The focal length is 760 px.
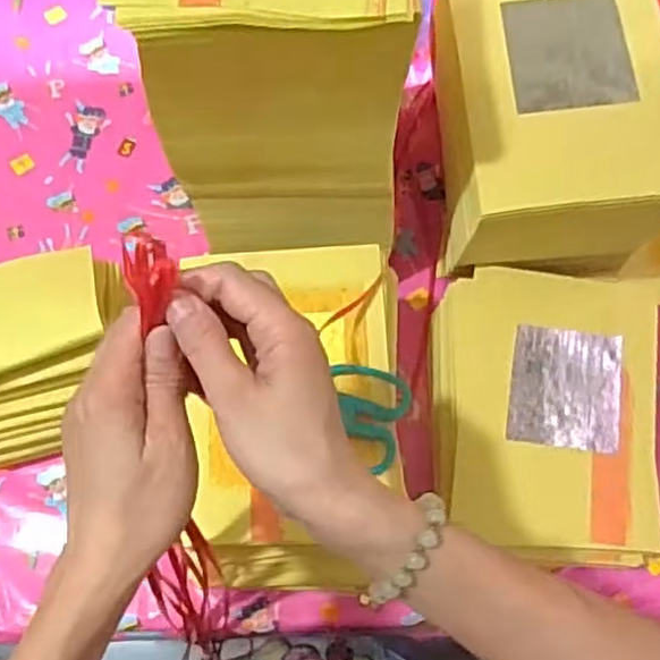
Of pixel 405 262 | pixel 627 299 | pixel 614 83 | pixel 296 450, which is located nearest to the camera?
pixel 296 450

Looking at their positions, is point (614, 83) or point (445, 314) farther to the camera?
point (445, 314)

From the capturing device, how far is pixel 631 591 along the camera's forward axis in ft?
2.12

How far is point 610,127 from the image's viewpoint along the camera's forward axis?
596mm

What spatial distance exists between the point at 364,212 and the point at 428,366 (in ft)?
0.56

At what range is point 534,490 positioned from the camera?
612mm

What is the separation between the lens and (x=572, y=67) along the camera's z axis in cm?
61.9

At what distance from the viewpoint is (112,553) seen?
0.31 metres

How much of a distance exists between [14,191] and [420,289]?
417 millimetres

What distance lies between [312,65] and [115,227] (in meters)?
0.37

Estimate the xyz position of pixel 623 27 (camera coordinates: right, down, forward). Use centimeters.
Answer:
(22.6, -23.2, 62.9)

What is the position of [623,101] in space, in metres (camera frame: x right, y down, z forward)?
(0.221, -0.170, 0.607)

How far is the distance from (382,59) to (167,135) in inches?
6.16

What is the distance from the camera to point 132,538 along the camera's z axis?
0.32 m

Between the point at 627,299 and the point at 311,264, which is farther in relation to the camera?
the point at 627,299

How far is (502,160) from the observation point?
23.19 inches

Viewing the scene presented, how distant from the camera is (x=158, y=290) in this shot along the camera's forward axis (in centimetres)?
33.6

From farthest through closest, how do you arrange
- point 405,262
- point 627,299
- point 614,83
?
point 405,262 > point 627,299 > point 614,83

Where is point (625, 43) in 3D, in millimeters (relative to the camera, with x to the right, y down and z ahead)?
(227, -218, 623)

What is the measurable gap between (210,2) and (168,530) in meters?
0.28

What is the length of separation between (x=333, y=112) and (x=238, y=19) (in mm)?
97

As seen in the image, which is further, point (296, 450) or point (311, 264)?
point (311, 264)

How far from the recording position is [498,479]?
0.61m
